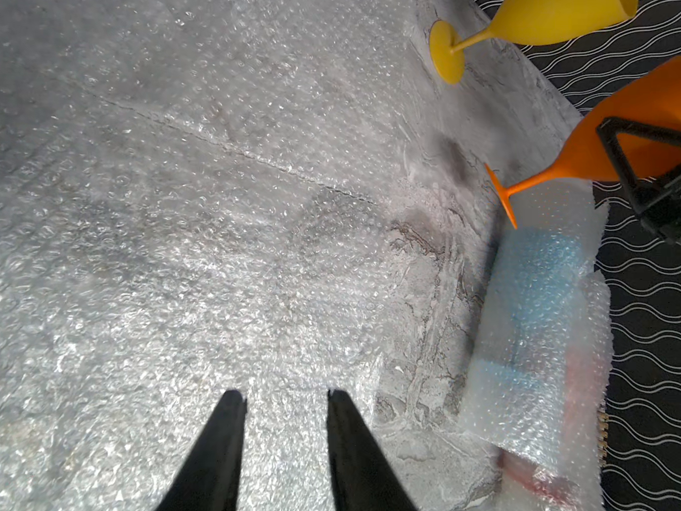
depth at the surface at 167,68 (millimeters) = 207
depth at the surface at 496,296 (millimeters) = 464
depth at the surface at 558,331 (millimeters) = 436
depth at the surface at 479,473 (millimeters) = 469
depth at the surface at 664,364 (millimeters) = 740
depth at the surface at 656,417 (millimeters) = 742
